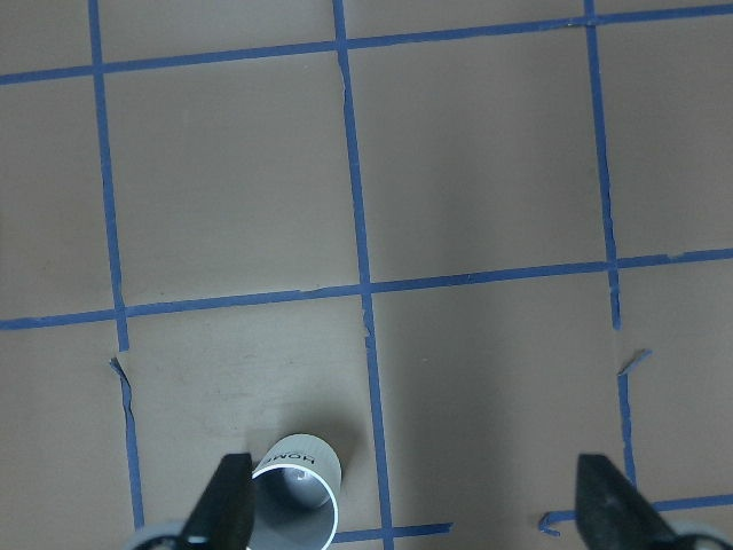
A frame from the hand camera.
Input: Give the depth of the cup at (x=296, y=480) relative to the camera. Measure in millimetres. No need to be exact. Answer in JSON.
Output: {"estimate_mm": 512}
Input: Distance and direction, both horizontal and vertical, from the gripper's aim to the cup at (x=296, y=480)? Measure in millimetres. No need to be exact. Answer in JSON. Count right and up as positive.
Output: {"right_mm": -86, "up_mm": -178}
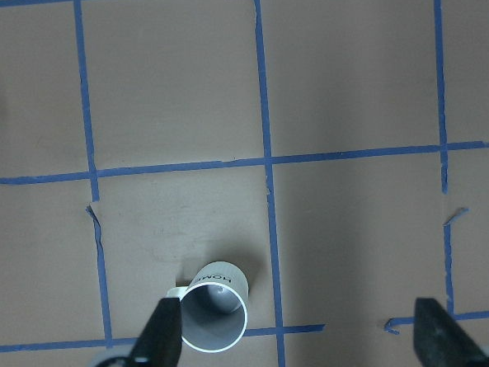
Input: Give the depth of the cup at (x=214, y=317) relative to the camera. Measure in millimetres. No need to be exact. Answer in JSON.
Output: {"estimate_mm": 517}
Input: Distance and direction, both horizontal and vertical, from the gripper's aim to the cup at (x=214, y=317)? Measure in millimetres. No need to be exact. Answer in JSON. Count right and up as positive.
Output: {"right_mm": -83, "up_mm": -180}
